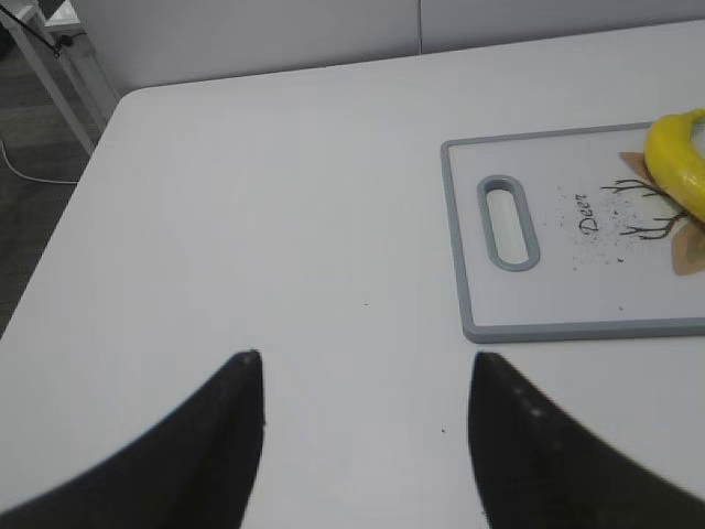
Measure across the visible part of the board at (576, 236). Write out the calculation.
Physical size: about 18.8 cm
Endpoints: (452, 248), (697, 226)
Apparent size = sqrt((697 - 452)^2 + (248 - 226)^2) = 246 px
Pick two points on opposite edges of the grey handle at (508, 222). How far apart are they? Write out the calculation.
Physical size: about 4.0 cm
Endpoints: (484, 227), (531, 218)
Apparent size = sqrt((531 - 484)^2 + (227 - 218)^2) = 48 px
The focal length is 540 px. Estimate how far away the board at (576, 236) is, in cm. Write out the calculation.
Depth = focal length * physical size / apparent size = 540 * 18.8 / 246 = 41.3 cm
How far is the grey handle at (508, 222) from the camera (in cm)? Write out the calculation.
Depth = focal length * physical size / apparent size = 540 * 4.0 / 48 = 45.0 cm
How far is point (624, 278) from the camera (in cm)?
40.6
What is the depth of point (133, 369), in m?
0.419
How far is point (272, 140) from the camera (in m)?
0.591
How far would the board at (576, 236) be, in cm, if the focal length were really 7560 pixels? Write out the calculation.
Depth = focal length * physical size / apparent size = 7560 * 18.8 / 246 = 577.8 cm
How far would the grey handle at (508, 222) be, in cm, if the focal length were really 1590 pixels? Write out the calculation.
Depth = focal length * physical size / apparent size = 1590 * 4.0 / 48 = 132.5 cm
